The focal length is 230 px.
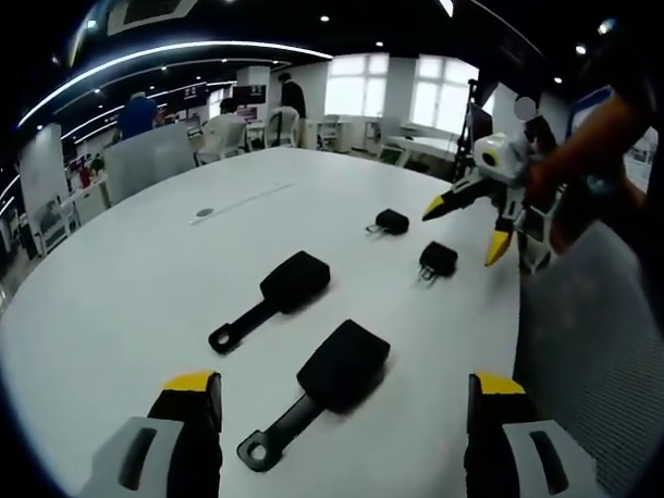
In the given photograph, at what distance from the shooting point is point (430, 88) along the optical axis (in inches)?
119.42

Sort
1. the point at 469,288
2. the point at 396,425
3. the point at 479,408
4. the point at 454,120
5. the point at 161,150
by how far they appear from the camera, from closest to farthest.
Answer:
the point at 479,408 < the point at 396,425 < the point at 469,288 < the point at 161,150 < the point at 454,120

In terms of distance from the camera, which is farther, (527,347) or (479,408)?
(527,347)

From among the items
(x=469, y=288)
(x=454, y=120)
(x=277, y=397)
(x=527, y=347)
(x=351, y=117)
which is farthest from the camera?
(x=351, y=117)

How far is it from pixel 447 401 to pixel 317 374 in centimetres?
12.1

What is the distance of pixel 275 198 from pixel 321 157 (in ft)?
1.584

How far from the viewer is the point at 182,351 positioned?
0.186 meters

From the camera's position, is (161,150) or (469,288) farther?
(161,150)

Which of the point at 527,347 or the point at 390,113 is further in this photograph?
the point at 390,113

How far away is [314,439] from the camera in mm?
131

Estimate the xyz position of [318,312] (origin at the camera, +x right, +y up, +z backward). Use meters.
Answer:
(-0.015, -0.069, -0.243)

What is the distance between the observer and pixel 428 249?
311mm

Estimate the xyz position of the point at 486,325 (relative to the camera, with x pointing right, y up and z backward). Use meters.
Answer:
(0.186, -0.090, -0.222)

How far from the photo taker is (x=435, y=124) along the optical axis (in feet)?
10.828

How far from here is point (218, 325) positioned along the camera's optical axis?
0.220m

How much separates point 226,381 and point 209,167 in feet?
2.991

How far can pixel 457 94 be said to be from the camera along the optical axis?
2790 millimetres

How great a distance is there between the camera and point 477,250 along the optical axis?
1.180 ft

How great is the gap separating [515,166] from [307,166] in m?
0.651

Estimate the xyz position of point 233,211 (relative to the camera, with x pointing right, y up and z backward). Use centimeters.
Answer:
(-21.0, 8.2, -45.6)

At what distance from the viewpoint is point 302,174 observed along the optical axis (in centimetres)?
67.5

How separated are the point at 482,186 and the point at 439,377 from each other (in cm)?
27.2

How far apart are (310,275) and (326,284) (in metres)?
0.027
